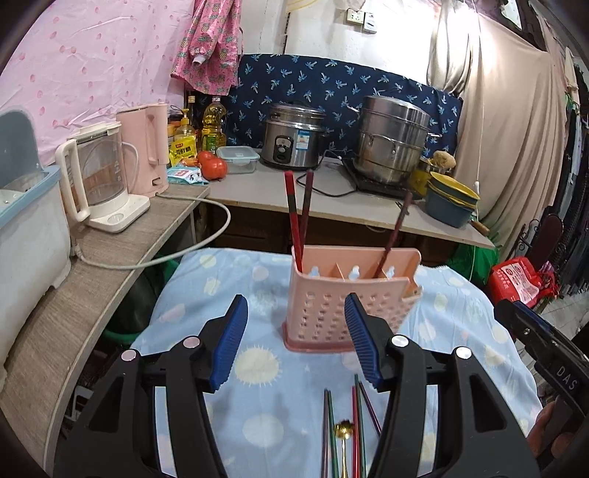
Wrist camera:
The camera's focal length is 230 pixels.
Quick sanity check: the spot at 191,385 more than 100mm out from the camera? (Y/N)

N

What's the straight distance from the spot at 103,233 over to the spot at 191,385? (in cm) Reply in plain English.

Taking depth into account, the spot at 103,233 and the spot at 191,385 are 48.5cm apart.

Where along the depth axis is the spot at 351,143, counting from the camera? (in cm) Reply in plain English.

From the lens, the spot at 351,143 is about 108.7cm away.

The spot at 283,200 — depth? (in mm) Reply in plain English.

The spot at 283,200 has a depth from the camera of 644mm.

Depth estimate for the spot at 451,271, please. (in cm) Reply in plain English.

From the lens, the spot at 451,271 is about 52.1cm away.

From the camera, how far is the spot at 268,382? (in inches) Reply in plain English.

The spot at 268,382 lies at roughly 10.0in from the camera.

